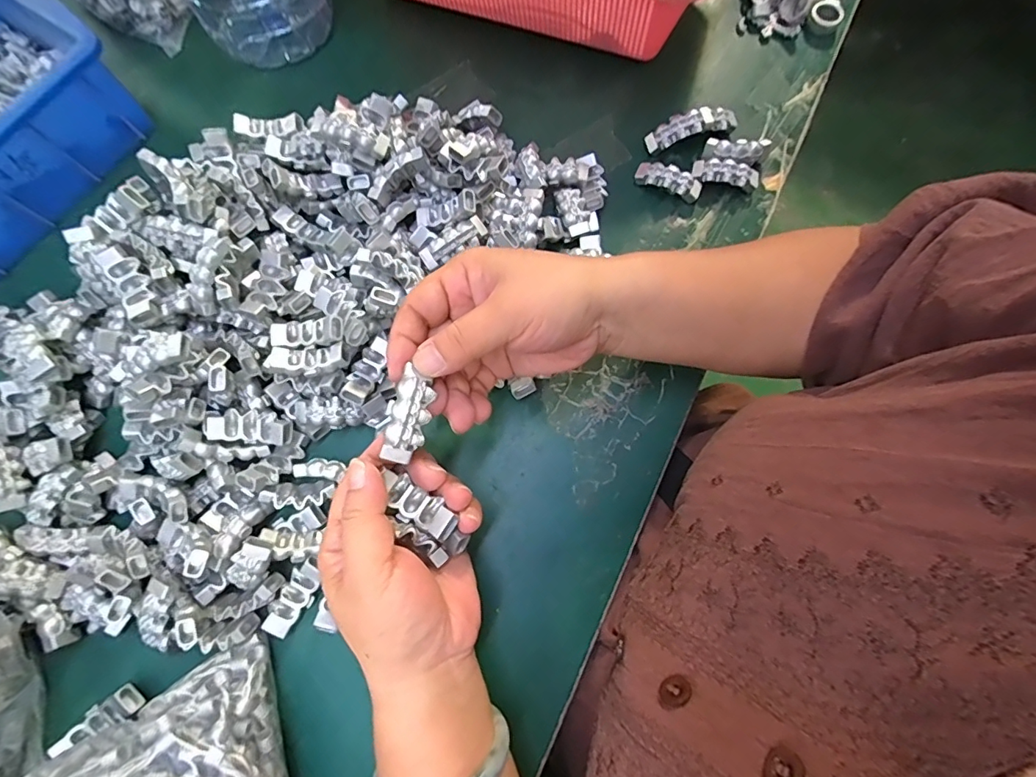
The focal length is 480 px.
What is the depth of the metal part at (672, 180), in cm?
35.5
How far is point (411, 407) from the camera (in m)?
0.227
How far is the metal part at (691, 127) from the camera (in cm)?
35.9
